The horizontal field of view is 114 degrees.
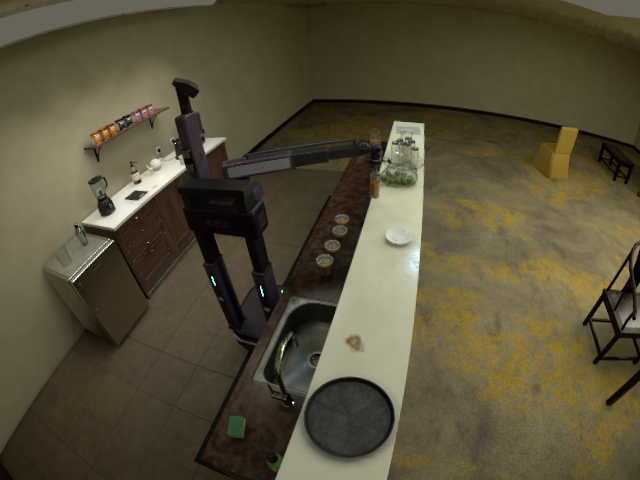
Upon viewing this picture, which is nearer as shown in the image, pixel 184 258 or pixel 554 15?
pixel 184 258

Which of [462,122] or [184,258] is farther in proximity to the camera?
[462,122]

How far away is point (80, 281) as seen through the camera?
201.6 cm

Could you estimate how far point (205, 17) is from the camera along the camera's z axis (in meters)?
3.597

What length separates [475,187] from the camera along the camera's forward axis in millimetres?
4247

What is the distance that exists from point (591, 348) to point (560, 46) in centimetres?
758.8

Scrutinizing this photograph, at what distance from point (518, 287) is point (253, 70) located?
17.438ft

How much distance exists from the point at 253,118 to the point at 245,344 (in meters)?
4.413

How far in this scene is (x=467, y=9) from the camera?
5.757 metres

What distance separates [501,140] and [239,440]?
6.838 meters

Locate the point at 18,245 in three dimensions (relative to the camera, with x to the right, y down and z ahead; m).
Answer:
(-2.508, 0.046, 1.846)

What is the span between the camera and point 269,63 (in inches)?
223.54

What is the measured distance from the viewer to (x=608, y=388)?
5.545ft

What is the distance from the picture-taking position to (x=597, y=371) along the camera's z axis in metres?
1.841

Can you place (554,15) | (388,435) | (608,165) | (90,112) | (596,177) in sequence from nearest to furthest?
1. (388,435)
2. (90,112)
3. (554,15)
4. (596,177)
5. (608,165)

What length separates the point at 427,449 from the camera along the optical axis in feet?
5.589

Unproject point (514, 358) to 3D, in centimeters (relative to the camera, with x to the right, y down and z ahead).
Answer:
(155.8, 94.9, 213.4)

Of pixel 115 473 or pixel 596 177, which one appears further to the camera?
pixel 596 177

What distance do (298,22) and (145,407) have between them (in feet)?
26.453

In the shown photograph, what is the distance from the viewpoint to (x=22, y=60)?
1508 millimetres

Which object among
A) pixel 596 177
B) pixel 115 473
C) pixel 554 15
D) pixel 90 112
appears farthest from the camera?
pixel 596 177

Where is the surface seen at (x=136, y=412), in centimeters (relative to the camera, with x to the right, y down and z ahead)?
(-142.2, 133.7, 196.5)

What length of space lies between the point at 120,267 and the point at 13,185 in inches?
48.08
